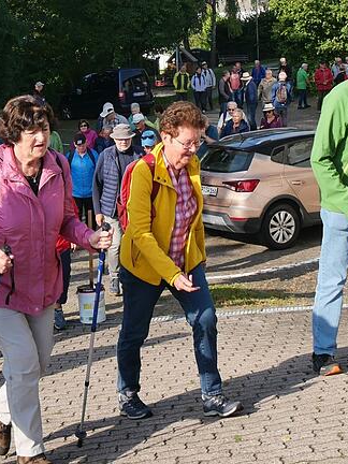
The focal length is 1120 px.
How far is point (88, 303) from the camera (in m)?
10.74
